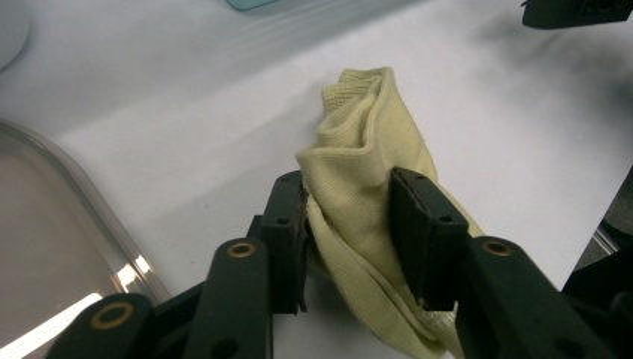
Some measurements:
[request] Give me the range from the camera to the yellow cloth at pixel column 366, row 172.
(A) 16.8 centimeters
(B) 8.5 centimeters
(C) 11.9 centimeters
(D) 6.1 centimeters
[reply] (B)
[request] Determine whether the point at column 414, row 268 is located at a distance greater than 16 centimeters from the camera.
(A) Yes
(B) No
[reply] (B)
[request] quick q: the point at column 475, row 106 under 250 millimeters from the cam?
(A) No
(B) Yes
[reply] (B)
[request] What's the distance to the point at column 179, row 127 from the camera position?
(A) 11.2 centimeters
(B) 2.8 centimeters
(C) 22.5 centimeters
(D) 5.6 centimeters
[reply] (A)
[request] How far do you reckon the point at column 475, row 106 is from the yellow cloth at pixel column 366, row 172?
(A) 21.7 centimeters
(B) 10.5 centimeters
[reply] (B)
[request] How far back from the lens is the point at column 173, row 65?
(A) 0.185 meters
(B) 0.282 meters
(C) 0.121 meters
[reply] (C)
